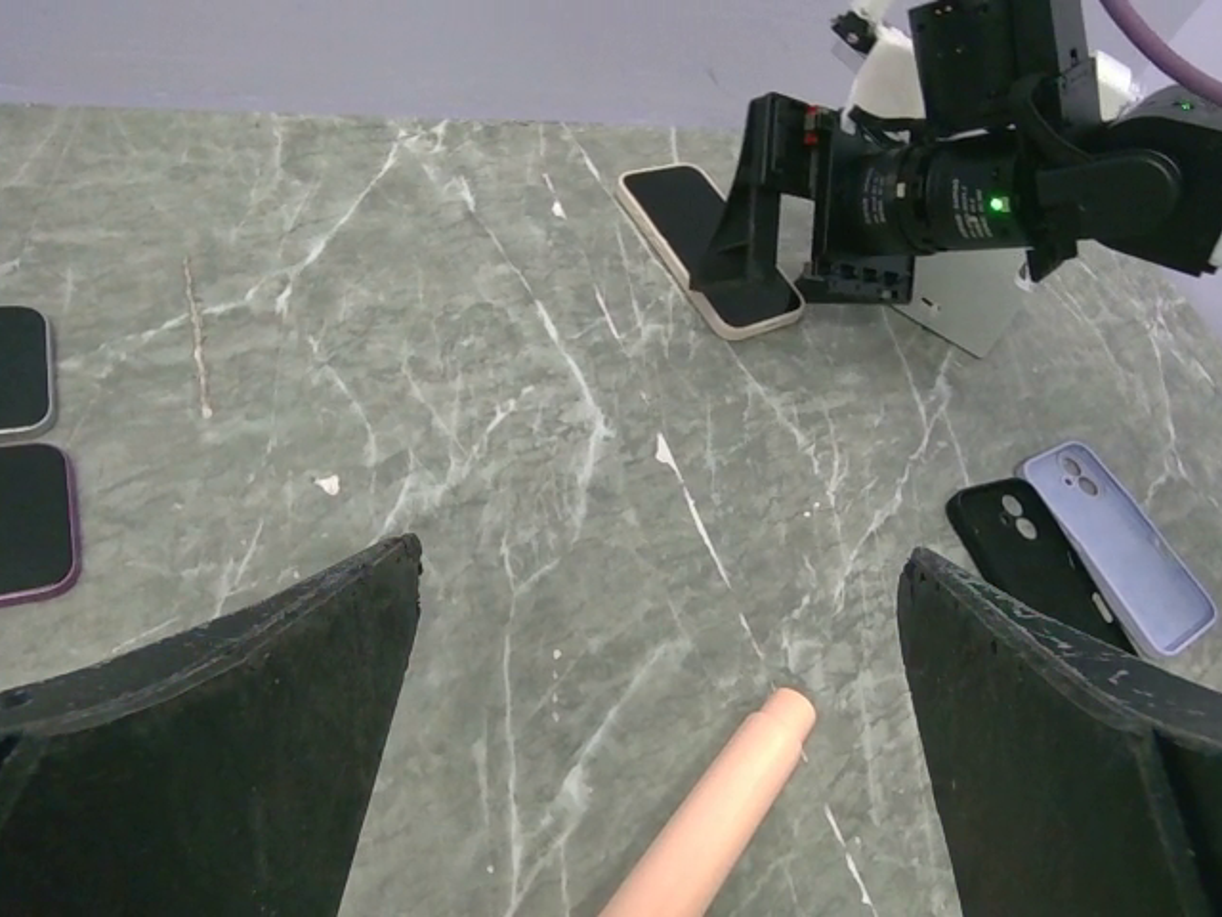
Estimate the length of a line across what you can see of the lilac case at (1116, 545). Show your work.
Actual span ≈ 15.4 cm
Edges: (1047, 452), (1190, 643)
Apparent span = √((1190 − 1047)² + (643 − 452)²) = 239 px
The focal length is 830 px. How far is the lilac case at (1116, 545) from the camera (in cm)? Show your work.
Distance from the camera = focal length × actual span / apparent span = 830 × 15.4 / 239 = 53.5 cm
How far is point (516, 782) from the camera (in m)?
0.35
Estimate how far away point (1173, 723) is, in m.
0.07
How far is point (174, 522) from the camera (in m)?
0.36
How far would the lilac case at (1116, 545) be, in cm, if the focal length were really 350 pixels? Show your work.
Distance from the camera = focal length × actual span / apparent span = 350 × 15.4 / 239 = 22.6 cm
